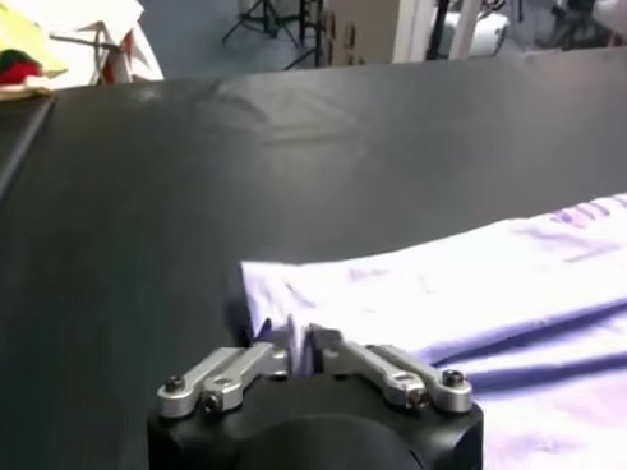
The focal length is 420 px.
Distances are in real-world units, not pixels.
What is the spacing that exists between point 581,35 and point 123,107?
7.810ft

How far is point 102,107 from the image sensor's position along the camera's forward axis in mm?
497

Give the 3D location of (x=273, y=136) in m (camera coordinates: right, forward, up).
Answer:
(-0.044, 0.456, 0.108)

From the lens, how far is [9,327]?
263 mm

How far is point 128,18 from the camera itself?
870 millimetres

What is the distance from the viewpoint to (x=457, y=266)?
0.297m

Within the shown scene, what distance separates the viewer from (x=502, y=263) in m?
0.301

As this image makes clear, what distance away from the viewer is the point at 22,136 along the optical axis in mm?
445

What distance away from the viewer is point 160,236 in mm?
333

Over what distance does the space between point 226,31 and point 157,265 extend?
3.419 meters

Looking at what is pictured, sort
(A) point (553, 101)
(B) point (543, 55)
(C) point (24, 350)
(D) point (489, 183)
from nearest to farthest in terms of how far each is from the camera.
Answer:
(C) point (24, 350) < (D) point (489, 183) < (A) point (553, 101) < (B) point (543, 55)

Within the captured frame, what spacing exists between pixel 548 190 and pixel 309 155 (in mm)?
226

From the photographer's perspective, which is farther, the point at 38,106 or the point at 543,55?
the point at 543,55

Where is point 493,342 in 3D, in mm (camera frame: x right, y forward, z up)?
(111, 266, -67)

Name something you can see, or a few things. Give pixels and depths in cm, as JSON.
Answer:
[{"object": "shirt", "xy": [488, 288], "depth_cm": 28.8}]

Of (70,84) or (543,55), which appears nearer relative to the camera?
(70,84)

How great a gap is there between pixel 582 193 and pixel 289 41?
307.5 centimetres

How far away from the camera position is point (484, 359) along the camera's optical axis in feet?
0.859
